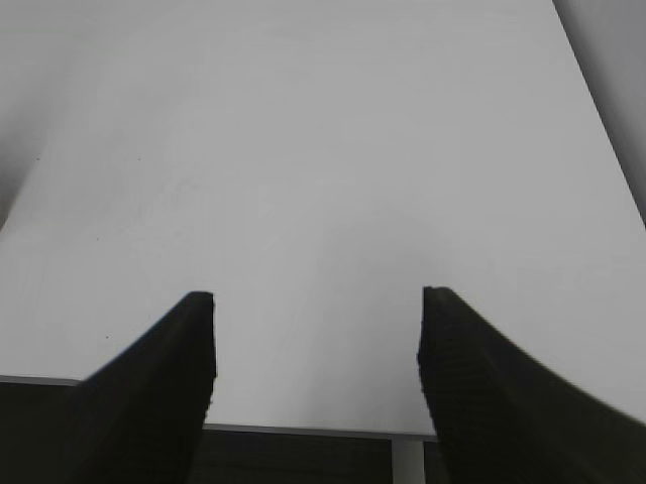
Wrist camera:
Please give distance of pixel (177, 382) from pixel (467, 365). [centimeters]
5.3 centimetres
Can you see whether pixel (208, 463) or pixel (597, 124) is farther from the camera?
pixel (208, 463)
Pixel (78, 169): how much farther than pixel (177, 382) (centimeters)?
36.7 centimetres
